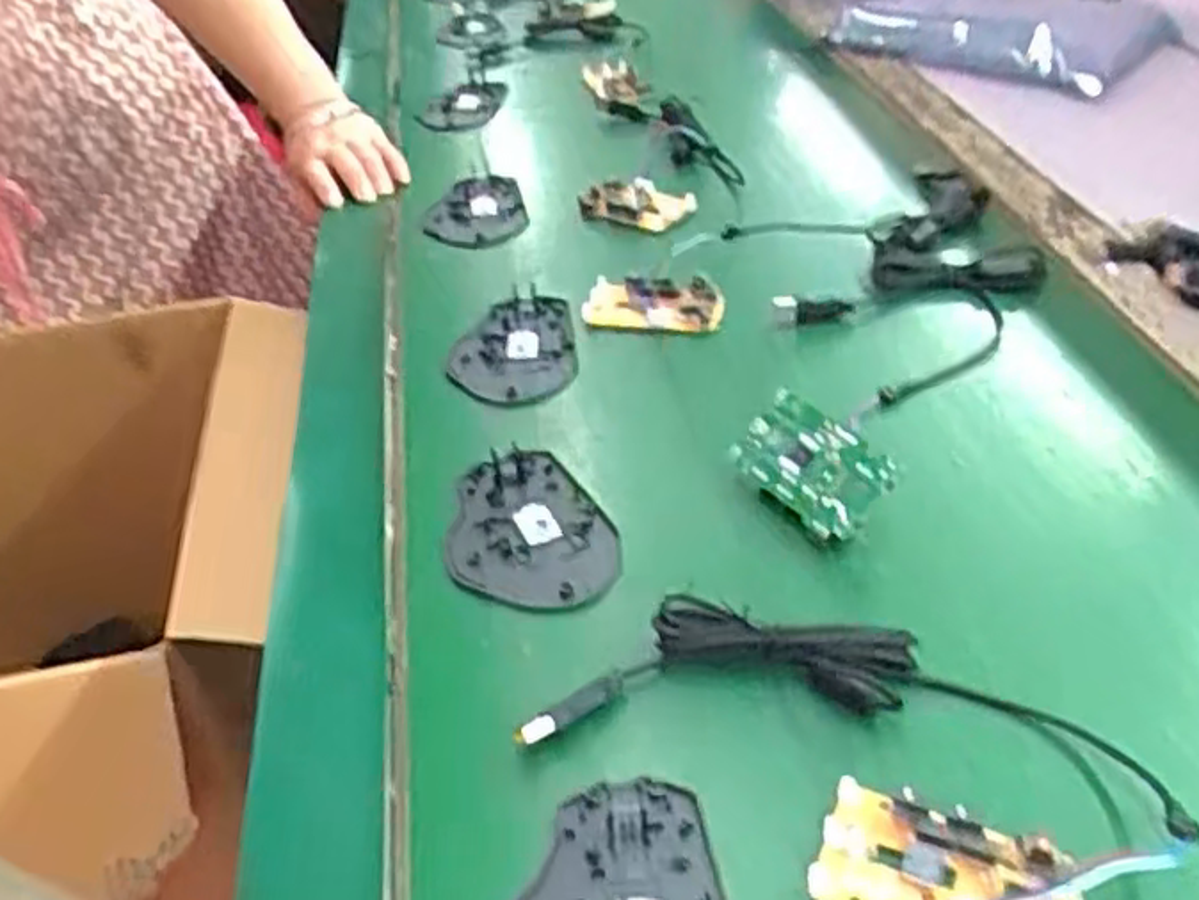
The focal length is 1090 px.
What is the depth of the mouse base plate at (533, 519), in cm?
50.4
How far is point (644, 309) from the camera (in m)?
0.637
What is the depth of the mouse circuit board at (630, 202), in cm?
77.4
